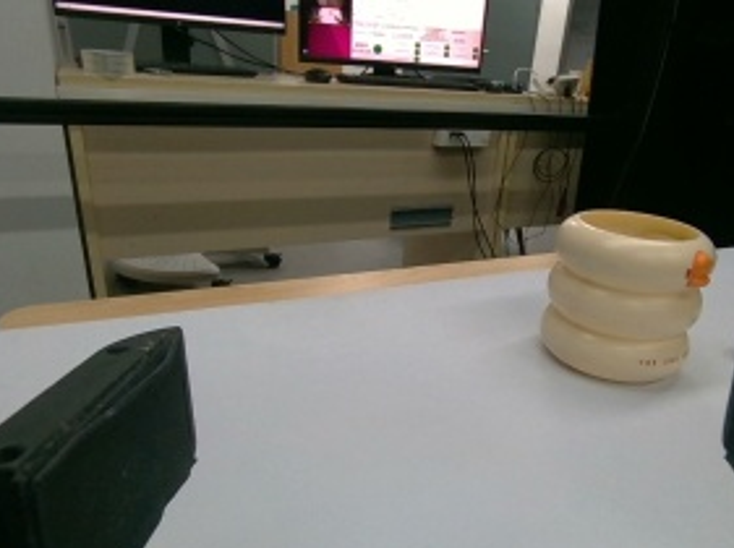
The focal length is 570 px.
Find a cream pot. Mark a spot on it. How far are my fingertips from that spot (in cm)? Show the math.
Where the fingertips would meet: at (446, 350), depth ≈ 11.4 cm
Cream pot: at (628, 296), depth ≈ 35.6 cm
Ahead = object depth - fingertip depth = 35.6 - 11.4 = 24.2 cm
Right of the fingertips ≈ 13.5 cm
Down from the fingertips ≈ -1.8 cm
Straight-line distance = √(ahead² + right² + down²) = √(24.2² + 13.5² + (-1.8)²) = 27.8 cm
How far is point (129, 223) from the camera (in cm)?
137.7
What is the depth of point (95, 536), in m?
0.07
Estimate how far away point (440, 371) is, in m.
0.38
